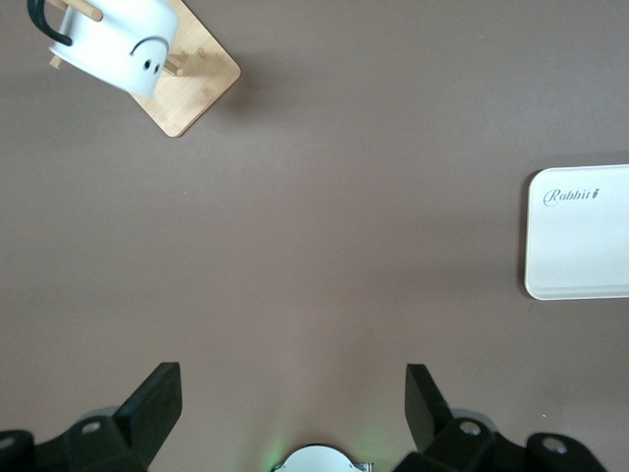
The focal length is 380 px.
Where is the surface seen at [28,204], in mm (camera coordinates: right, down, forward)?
(-507, -63, 661)

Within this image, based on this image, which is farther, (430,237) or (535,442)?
(430,237)

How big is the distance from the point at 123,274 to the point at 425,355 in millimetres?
557

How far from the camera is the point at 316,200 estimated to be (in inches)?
25.15

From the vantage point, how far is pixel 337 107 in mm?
611

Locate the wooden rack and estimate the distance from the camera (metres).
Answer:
(192,83), 0.605 metres

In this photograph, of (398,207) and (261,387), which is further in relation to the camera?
(261,387)

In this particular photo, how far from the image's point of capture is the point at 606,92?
59.0cm

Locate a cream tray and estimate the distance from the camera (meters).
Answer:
(580,237), 0.627 meters

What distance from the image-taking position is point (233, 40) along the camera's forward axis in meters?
0.60

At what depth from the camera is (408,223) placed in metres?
0.64

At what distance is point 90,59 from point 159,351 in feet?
1.72

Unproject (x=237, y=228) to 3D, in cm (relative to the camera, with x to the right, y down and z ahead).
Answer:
(-13.7, -2.0, 65.3)

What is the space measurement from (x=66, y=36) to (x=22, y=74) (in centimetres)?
41.1

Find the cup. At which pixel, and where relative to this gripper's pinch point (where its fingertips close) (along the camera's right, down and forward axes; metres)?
[123, 44], offset (-0.164, -0.237, 0.174)

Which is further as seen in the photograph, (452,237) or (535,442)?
(452,237)

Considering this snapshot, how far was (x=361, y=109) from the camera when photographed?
2.002 ft

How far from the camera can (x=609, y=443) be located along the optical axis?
27.28 inches

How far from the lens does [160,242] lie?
66.3cm

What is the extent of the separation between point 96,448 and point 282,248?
56.2 centimetres
